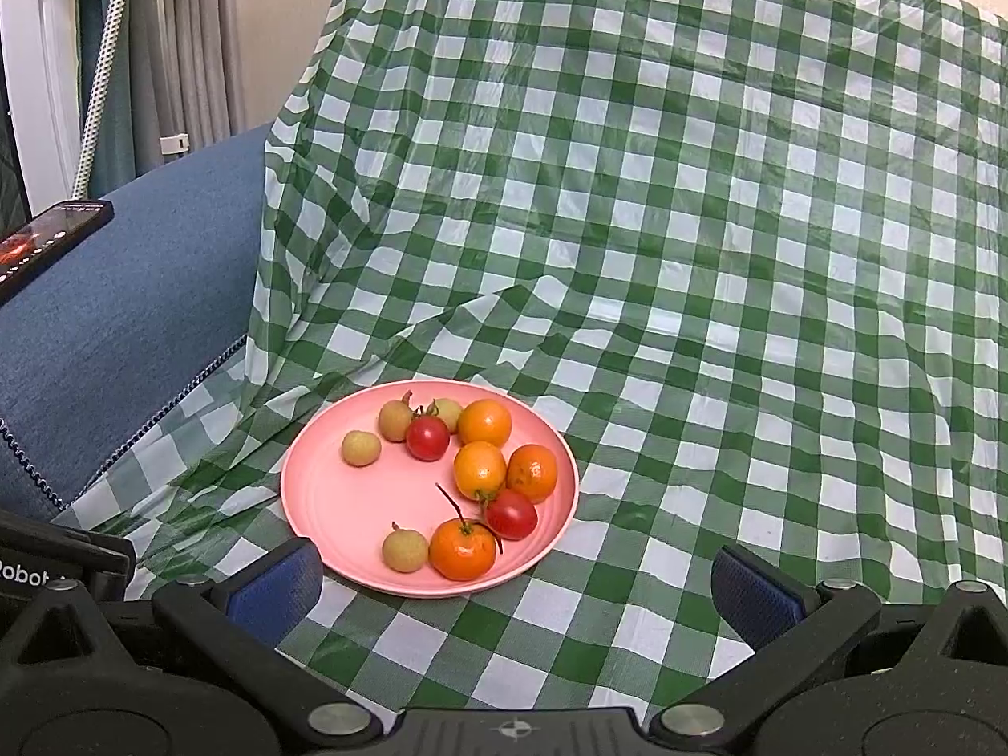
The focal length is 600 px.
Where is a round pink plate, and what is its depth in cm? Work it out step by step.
Location: (331, 509)
Endpoints: (280, 487), (577, 487)
Span in pixels = 577 - 280 = 297 px
Actual span ≈ 18.0 cm
Depth = focal length × actual span / span in pixels = 600 × 18.0 / 297 = 36.4 cm
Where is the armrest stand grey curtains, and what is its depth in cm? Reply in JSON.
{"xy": [195, 3], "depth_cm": 71.3}
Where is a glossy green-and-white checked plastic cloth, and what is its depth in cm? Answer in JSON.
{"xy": [764, 269], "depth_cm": 53.5}
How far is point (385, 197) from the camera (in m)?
0.594
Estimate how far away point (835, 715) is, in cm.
5.4
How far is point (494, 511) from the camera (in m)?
0.331
